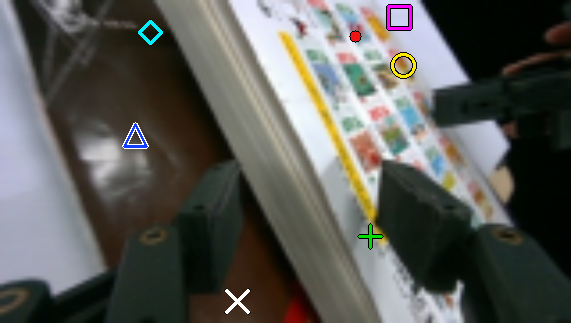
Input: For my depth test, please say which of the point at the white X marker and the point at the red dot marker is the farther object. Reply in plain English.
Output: Of the point at the white X marker and the point at the red dot marker, the more remote from the camera is the point at the red dot marker.
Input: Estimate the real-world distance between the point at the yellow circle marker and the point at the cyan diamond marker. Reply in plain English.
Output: Between the point at the yellow circle marker and the point at the cyan diamond marker, the distance is 7.2 inches.
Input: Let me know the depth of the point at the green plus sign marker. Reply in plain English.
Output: From the viewpoint of this photo, the point at the green plus sign marker is 4.9 inches away.
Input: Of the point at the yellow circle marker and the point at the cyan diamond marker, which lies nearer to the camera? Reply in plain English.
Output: Of the point at the yellow circle marker and the point at the cyan diamond marker, the one in front from the camera's view is the point at the cyan diamond marker.
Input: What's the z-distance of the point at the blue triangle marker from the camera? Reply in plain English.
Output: The point at the blue triangle marker appears at a camera distance of 4.7 inches.
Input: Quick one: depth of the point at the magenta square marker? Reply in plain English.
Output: From the viewpoint of this photo, the point at the magenta square marker is 13.7 inches away.
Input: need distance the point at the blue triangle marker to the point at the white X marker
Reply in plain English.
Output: The point at the white X marker lies at a distance from the point at the blue triangle marker of about 3.2 inches.
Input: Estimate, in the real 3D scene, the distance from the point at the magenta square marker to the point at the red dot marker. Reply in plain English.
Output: The real-world distance between the point at the magenta square marker and the point at the red dot marker is approximately 8.0 inches.
